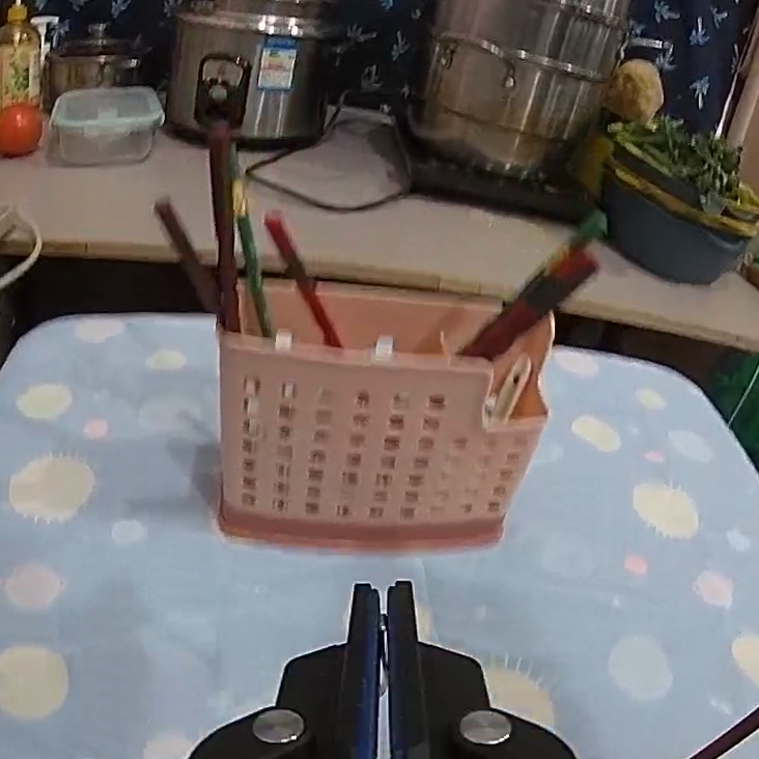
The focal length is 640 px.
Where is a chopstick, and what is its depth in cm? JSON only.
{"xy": [291, 259], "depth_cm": 26.7}
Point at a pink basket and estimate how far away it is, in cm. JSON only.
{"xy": [349, 447], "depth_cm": 34.2}
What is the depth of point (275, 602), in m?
0.354
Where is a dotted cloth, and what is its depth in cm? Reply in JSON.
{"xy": [73, 606], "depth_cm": 32.3}
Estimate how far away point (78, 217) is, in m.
0.593
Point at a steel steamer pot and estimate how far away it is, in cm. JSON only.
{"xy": [528, 21], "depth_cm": 64.1}
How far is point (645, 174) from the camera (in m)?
0.711
